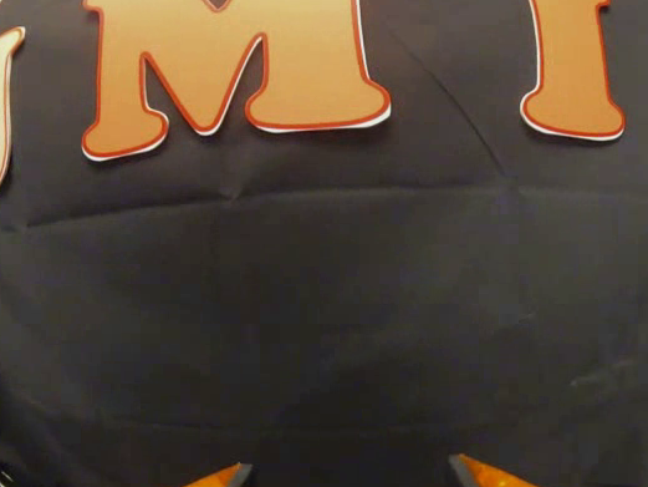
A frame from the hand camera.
Work out how far the spot at pixel <443, 324> is from the camera's viewpoint.

Approx. 493 mm.

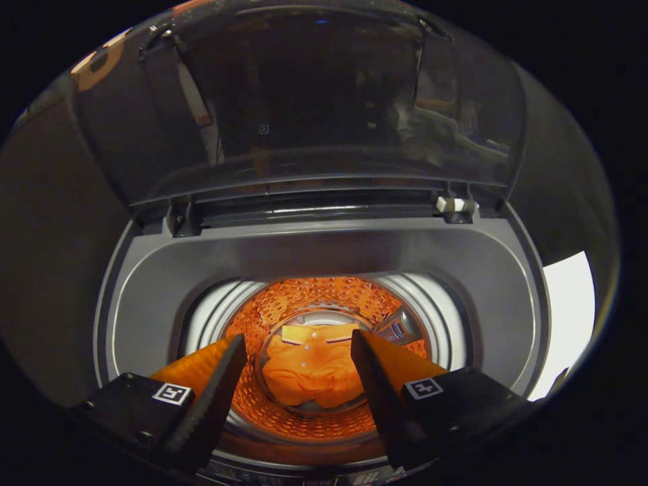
Work out how far the spot at pixel <380, 131> is from the camera's viewpoint.

Approx. 145 mm.

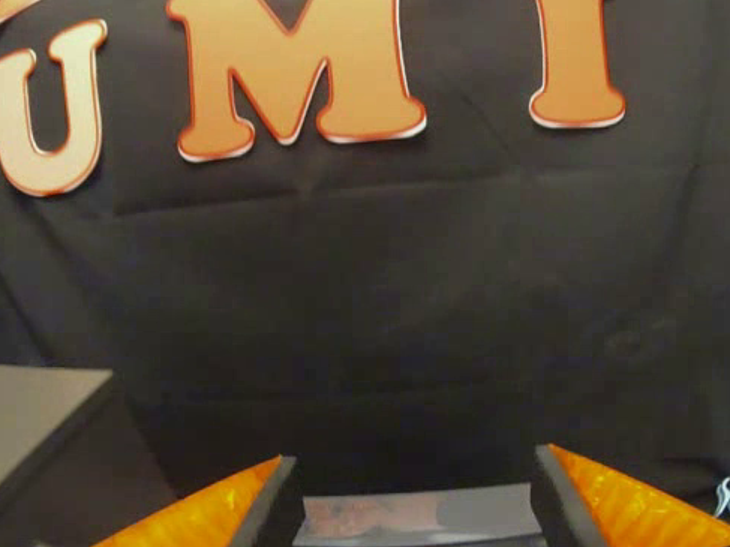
Work out how far the black cloth wall at pixel <490, 309> is from the camera's viewpoint.

Approx. 760 mm.

